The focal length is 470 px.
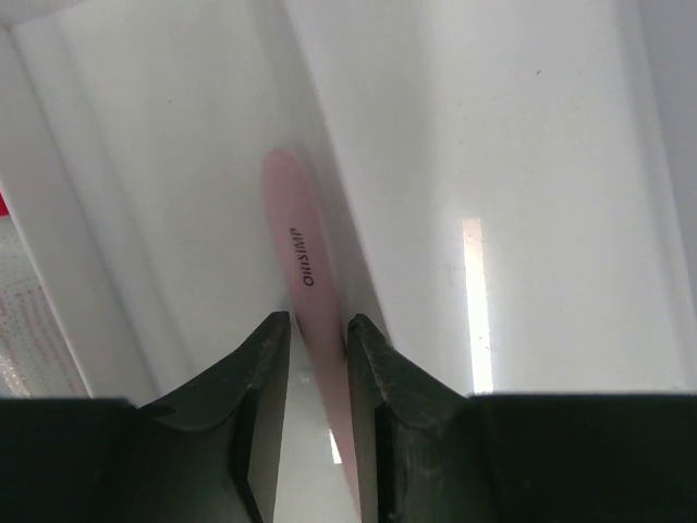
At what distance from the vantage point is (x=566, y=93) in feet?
0.474

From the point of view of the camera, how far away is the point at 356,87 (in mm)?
141

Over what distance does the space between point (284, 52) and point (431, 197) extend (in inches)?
2.43

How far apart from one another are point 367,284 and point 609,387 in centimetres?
9.0

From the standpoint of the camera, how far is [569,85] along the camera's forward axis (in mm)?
144

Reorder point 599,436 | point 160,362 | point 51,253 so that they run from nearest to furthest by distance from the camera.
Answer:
point 599,436 → point 51,253 → point 160,362

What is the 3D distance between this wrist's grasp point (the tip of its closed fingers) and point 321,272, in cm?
2.0

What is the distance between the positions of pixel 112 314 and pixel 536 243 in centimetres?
13.6

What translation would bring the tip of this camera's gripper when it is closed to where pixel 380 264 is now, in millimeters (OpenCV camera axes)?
(20, -19, 1)

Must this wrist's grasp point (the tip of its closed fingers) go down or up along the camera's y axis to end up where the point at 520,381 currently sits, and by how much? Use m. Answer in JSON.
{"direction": "down", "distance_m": 0.020}

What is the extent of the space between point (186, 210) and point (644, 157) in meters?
0.143

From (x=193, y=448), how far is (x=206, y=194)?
4.34 inches

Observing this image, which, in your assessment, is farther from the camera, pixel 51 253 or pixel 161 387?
pixel 161 387

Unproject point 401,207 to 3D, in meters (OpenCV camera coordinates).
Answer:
(0.016, -0.017, 0.148)

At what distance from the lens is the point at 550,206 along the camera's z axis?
0.494 ft

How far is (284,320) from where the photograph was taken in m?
0.136

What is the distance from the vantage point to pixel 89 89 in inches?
5.37

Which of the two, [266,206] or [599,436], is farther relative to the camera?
[266,206]

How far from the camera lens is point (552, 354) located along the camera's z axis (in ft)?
0.521

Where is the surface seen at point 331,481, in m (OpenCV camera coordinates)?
(-0.006, 0.076, 0.162)

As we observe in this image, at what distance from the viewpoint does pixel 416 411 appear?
0.244ft

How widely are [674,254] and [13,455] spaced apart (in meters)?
0.181

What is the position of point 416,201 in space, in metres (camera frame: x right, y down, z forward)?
(0.021, -0.019, 0.147)

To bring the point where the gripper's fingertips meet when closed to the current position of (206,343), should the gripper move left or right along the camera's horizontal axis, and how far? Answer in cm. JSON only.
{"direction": "left", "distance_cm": 3.6}

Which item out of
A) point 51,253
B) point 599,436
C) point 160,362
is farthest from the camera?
point 160,362

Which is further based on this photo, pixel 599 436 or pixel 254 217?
pixel 254 217

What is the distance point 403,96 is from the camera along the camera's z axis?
0.466ft
